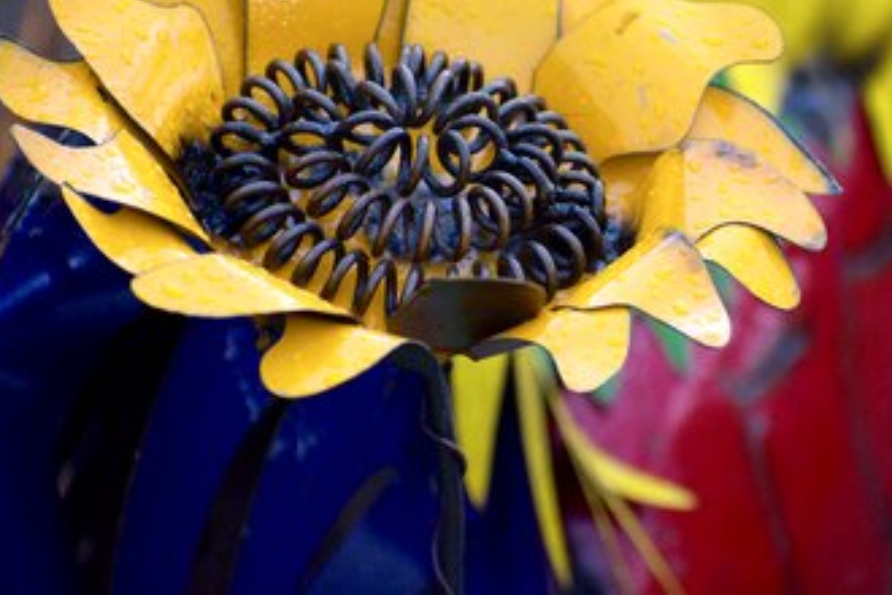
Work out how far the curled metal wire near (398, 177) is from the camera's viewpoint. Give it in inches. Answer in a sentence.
Looking through the camera, the curled metal wire near (398, 177) is about 35.2 in away.
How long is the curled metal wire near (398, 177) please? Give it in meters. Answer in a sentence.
The span of the curled metal wire near (398, 177) along its longest direction is 0.118 m.
